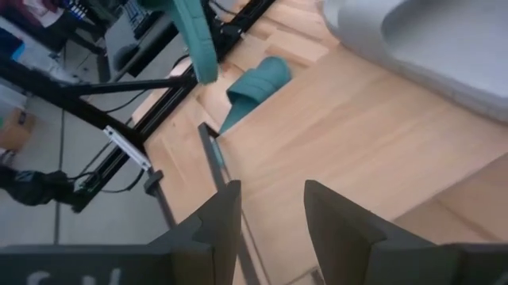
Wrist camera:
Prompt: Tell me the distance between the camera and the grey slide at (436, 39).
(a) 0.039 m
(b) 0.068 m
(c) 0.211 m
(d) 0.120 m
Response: c

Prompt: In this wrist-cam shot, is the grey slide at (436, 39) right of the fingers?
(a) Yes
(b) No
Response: a

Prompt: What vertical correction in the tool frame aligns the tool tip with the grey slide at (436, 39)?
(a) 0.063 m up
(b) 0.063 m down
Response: a

